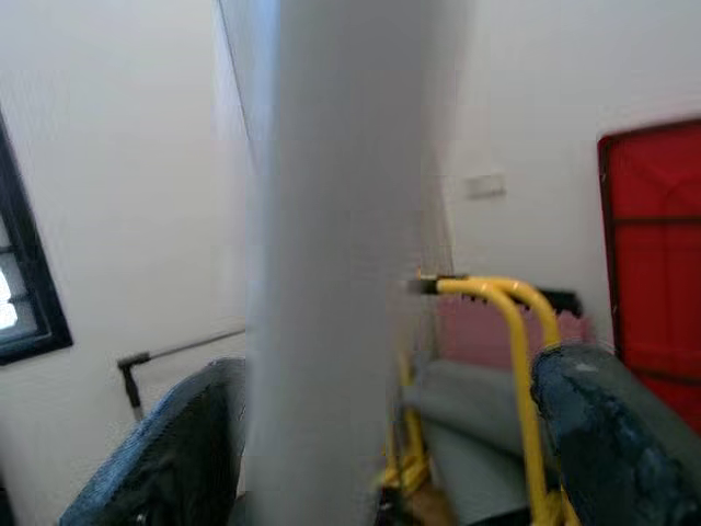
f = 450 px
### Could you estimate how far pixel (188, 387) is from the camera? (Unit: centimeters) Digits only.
8

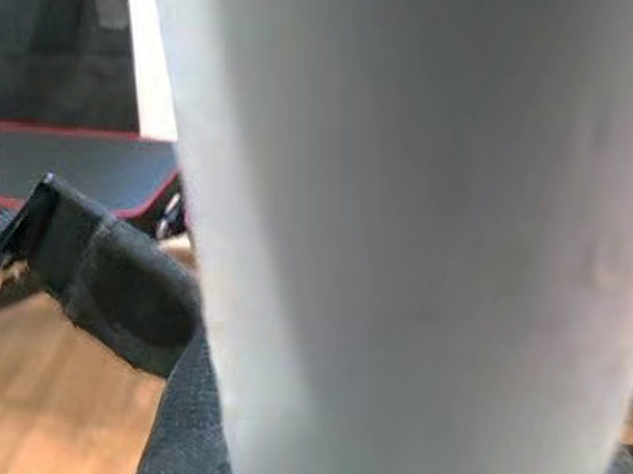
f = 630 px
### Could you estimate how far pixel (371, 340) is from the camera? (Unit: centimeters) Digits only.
5

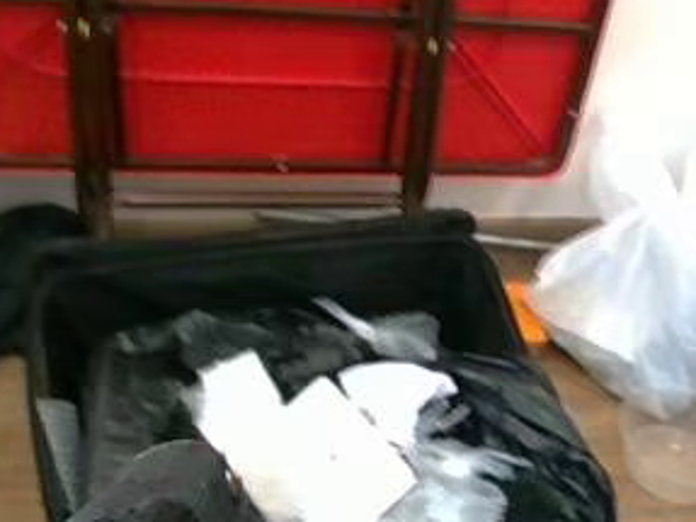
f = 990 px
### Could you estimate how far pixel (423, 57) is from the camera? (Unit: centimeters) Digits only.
107

